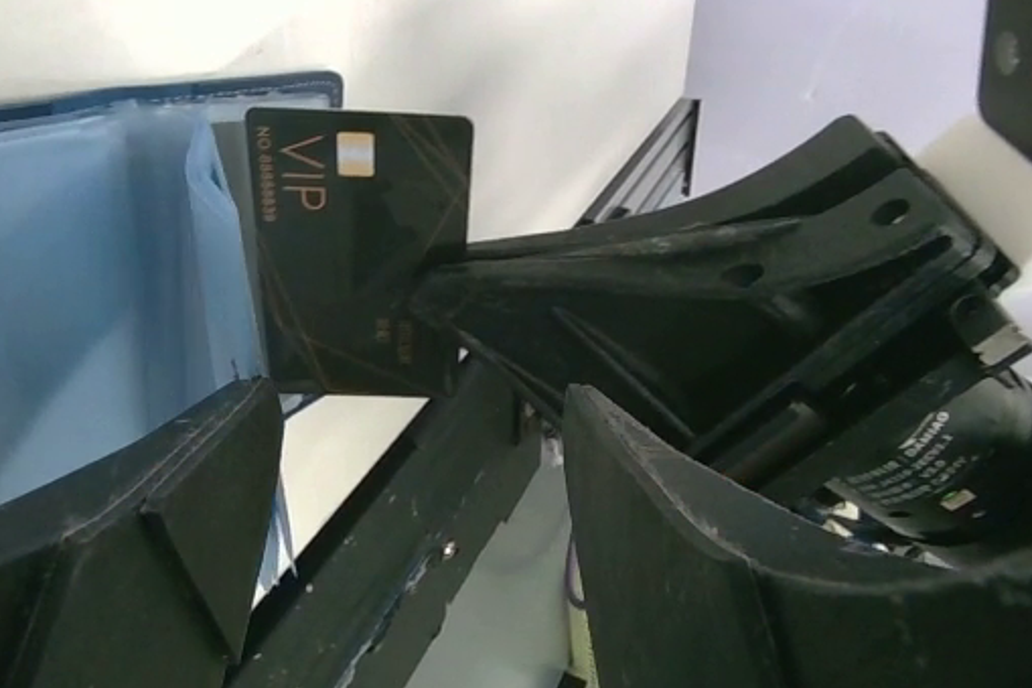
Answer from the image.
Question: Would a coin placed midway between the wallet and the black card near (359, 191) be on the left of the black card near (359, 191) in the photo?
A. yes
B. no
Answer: A

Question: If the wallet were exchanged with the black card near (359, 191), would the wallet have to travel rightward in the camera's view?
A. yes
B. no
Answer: A

